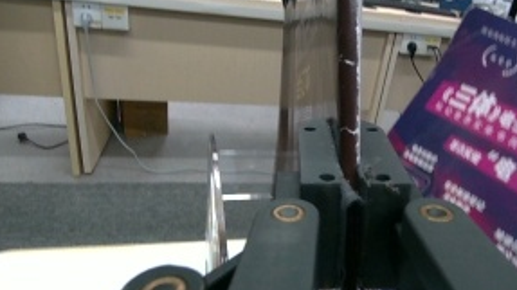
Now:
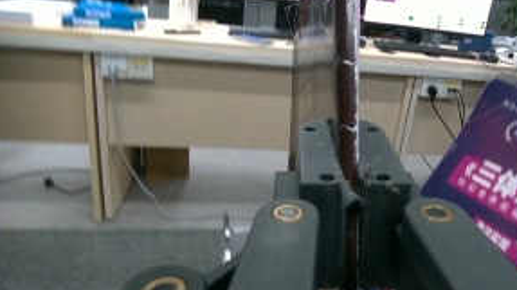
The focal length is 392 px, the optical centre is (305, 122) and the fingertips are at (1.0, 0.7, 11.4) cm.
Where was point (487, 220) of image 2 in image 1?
[461, 138]
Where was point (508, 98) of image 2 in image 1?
[486, 24]
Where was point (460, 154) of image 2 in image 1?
[438, 80]
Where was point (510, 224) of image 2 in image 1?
[482, 140]
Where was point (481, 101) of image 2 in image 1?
[461, 29]
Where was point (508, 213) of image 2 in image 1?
[481, 130]
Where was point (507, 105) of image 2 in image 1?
[484, 31]
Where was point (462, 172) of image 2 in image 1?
[439, 97]
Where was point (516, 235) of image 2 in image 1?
[487, 148]
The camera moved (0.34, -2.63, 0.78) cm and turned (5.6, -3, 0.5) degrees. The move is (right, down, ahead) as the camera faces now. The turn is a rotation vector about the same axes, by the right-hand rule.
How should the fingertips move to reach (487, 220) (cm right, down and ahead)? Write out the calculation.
In image 1: (461, 138)
Lens distortion: small
Corrected for the turn = (461, 138) rotated by (-5.6, 3, -0.5) degrees = (487, 176)
Disparity in y = 176 − 220 = -44 px
Pixels from centre = 176 − 122 = 54 px
Depth = (focal length × move down − pixels from centre × move ahead) / disparity = (392 × (-2.63) − 54 × 0.78) / (-44) = (-1030.96 − 42.12) / (-44) = -1073.08 / (-44) = 24.4 cm
Right of the camera = (x − centre x) × depth / focal length = (487 − 305) × 24.4 / 392 = 11.3 cm
Down from the camera = (y − centre y) × depth / focal length = (220 − 122) × 24.4 / 392 = 6.1 cm
Offset = (right, down, depth) − fingertips = (11.3, 6.1, 24.4) − (1.0, 0.7, 11.4) = (10.3, 5.4, 13.0) cm
Would closing now pinch that exact spot? no
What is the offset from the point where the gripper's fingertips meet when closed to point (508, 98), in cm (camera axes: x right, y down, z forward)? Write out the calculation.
In image 1: (486, 24)
Lens distortion: small
Corrected for the turn = (486, 24) rotated by (-5.6, 3, -0.5) degrees = (507, 60)
Disparity in y = 60 − 98 = -38 px
Pixels from centre = 60 − 122 = -62 px
Depth = (focal length × move down − pixels from centre × move ahead) / disparity = (392 × (-2.63) − (-62) × 0.78) / (-38) = (-1030.96 − (-48.36)) / (-38) = -982.6 / (-38) = 25.9 cm
Right of the camera = (x − centre x) × depth / focal length = (508 − 305) × 25.9 / 392 = 13.4 cm
Down from the camera = (y − centre y) × depth / focal length = (98 − 122) × 25.9 / 392 = -1.6 cm
Offset = (right, down, depth) − fingertips = (13.4, -1.6, 25.9) − (1.0, 0.7, 11.4) = (12.4, -2.3, 14.5) cm
Would closing now pinch that exact spot? no
